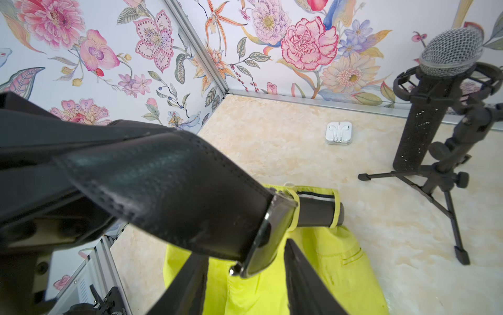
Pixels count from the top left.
To line the gripper up with the small tripod located at (445, 177), it needs to move 0.28 metres to the right.
To grasp the white earphone case located at (339, 132), the jaws have to slide right.
From where the picture was taken, the small tripod located at (445, 177) is about 0.25 metres away.
Only counting the approach direction, the white earphone case located at (339, 132) is forward of the fingertip plane by 0.35 metres.
